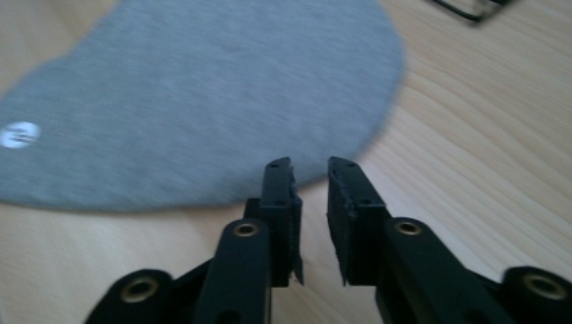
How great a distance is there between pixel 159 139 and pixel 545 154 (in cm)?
20.8

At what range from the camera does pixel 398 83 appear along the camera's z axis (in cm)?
18.1

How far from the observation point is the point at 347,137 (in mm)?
160

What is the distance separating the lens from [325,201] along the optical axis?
0.468ft

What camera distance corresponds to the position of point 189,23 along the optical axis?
0.216 metres

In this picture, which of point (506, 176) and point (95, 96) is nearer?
point (506, 176)

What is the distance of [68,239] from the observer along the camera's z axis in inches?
5.32

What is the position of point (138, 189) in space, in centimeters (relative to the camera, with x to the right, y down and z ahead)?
(-7.5, 1.4, 14.9)

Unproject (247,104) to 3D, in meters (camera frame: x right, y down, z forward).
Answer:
(-0.022, -0.034, 0.174)

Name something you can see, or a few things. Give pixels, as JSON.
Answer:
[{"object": "rack", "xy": [474, 10]}]

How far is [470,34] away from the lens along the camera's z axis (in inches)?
8.11

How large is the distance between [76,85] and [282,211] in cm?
18.7

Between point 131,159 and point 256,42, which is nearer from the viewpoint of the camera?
point 131,159

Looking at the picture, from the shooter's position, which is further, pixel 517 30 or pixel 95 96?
pixel 517 30

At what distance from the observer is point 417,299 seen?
0.052m

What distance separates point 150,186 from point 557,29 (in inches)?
11.35

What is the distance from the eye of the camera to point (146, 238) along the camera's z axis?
13.4cm

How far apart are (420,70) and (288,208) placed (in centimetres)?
15.9
